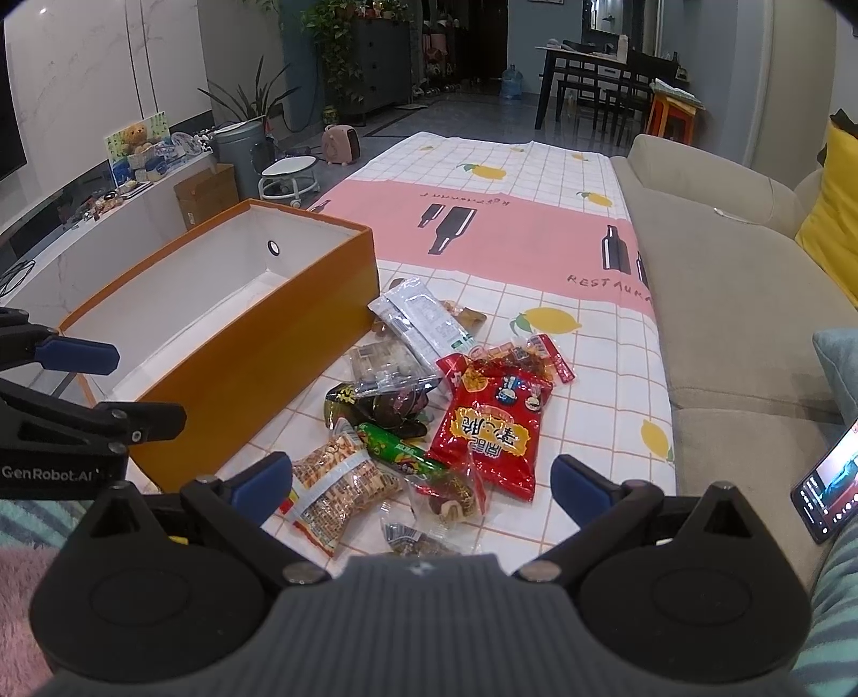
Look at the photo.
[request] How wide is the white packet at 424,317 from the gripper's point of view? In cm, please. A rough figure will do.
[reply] 4 centimeters
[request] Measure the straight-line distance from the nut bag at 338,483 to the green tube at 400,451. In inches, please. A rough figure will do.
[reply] 2 inches
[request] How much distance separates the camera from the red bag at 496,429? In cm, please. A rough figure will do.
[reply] 31 centimeters
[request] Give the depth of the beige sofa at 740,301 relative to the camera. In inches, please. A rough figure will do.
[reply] 19 inches
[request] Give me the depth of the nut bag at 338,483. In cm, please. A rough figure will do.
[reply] 26 centimeters
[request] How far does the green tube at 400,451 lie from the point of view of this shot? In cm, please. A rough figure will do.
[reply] 30 centimeters
